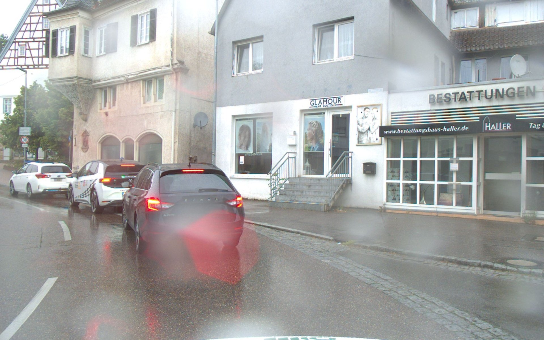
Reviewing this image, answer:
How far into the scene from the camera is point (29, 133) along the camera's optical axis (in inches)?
1474

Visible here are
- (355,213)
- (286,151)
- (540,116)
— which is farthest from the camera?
(286,151)

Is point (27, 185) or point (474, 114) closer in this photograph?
point (474, 114)

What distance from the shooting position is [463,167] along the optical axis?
1368cm

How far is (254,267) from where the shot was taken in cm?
740

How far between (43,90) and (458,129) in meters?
40.4

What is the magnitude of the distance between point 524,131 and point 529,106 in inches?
36.4

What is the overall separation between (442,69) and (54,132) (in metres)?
28.7

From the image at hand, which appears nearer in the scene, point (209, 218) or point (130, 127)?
point (209, 218)

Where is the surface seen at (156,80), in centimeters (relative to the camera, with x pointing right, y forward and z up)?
(-583, 2224, 402)

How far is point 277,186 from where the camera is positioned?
17243 mm

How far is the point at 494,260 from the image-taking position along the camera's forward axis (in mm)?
7388

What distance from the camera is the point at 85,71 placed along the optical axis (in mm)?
24813

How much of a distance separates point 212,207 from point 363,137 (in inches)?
353

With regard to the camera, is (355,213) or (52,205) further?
(52,205)

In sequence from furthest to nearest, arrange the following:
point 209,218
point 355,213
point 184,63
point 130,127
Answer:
1. point 130,127
2. point 184,63
3. point 355,213
4. point 209,218

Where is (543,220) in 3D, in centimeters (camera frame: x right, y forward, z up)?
(686, 1174, -130)

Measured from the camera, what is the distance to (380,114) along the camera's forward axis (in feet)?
48.7

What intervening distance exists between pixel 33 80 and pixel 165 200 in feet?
170

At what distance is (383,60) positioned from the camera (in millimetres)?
14865

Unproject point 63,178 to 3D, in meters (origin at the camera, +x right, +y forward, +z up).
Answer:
(-8.77, 18.86, -0.44)

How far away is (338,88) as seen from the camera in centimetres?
1580

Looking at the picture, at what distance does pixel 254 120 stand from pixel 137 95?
785cm
